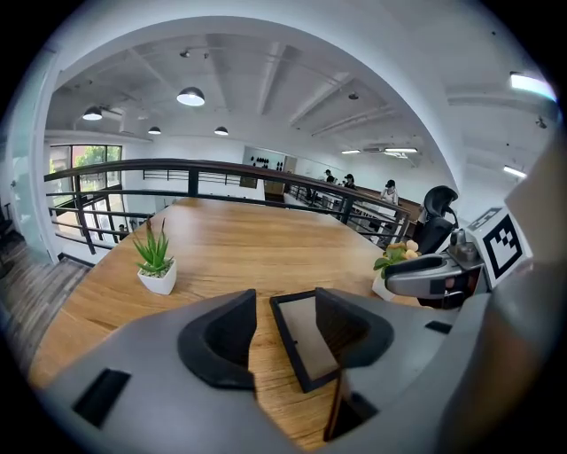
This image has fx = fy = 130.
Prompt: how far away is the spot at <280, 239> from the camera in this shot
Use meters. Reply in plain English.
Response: It's 0.45m away.

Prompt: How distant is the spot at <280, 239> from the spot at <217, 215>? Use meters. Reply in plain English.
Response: Just about 0.29m.

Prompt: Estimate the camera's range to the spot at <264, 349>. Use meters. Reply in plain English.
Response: Looks like 0.14m.

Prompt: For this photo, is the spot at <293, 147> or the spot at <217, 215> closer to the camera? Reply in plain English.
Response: It looks like the spot at <217, 215> is nearer.

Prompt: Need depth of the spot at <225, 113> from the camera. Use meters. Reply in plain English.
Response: Its depth is about 3.75m.

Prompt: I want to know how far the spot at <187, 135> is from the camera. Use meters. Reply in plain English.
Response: Somewhere near 3.84m.

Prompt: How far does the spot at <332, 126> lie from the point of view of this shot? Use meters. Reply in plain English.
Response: Close to 3.94m.

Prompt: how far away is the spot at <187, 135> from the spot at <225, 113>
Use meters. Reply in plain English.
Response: My estimate is 1.67m.

